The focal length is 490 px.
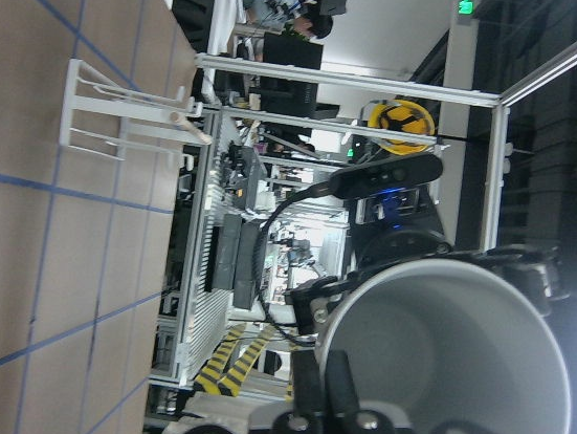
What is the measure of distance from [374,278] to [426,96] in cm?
131.8

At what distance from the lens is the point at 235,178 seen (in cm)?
224.8

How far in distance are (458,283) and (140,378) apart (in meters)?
1.295

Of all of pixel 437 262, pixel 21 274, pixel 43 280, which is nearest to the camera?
pixel 437 262

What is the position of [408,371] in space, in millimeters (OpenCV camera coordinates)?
(52, 67, 214)

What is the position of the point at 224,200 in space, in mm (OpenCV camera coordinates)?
(-288, -74, 2184)

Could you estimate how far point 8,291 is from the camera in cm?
64.1

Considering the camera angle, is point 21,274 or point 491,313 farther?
point 21,274

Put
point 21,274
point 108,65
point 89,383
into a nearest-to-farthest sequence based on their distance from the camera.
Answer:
point 21,274
point 108,65
point 89,383

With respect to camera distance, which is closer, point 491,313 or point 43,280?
point 491,313

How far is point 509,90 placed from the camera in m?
1.278

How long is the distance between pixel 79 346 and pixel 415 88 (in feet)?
3.542

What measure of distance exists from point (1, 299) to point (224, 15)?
1793 millimetres

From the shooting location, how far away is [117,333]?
1.085m

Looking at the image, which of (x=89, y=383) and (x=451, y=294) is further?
(x=89, y=383)

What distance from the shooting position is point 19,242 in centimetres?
64.6

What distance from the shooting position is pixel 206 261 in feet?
6.634

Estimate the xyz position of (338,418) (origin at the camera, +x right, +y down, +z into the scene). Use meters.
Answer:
(0.012, 0.049, 0.120)

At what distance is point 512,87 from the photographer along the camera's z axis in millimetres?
1262

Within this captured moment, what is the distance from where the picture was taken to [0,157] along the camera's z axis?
57.7cm

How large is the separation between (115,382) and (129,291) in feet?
0.674

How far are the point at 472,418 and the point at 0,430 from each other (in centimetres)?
70.8

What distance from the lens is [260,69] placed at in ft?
4.595
